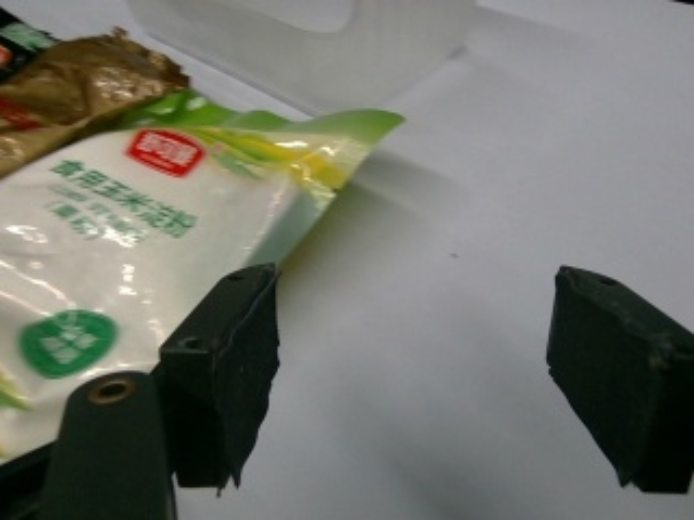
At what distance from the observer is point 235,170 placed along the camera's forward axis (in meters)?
0.186

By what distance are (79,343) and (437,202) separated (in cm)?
14.7

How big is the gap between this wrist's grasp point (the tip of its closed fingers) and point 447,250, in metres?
0.085

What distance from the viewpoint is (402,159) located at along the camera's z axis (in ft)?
0.761

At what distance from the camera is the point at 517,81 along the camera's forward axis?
27.0 cm

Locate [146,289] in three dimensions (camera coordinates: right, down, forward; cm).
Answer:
(-6.5, 0.9, 15.6)

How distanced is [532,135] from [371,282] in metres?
0.123

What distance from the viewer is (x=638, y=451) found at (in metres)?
0.070

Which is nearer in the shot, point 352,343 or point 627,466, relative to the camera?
point 627,466

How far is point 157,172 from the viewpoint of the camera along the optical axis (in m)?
0.188

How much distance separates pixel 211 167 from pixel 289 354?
79 mm

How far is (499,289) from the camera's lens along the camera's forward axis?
0.582 feet

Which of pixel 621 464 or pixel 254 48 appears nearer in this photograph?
pixel 621 464

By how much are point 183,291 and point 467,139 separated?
0.159 metres

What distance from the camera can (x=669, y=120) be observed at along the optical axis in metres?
0.236

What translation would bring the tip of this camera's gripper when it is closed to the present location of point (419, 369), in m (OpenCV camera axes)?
(0.011, 0.031, 0.047)

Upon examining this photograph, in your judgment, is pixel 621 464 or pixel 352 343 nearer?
pixel 621 464

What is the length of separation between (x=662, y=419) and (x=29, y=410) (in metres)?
0.149

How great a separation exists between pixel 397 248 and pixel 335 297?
3.5cm

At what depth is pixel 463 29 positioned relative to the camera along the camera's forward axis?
281 mm

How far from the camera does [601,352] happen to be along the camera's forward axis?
80mm

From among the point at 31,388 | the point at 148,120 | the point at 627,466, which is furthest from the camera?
the point at 148,120

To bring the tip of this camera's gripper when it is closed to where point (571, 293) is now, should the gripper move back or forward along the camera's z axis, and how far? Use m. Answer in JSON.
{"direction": "back", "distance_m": 0.023}

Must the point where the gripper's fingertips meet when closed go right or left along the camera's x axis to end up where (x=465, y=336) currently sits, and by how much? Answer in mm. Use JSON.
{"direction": "right", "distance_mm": 28}

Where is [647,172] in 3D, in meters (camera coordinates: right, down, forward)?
(0.140, -0.041, 0.212)

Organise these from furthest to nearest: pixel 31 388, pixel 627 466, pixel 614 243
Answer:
pixel 614 243 > pixel 31 388 > pixel 627 466

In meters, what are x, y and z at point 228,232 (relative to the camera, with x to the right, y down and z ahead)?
(-0.041, -0.010, 0.169)
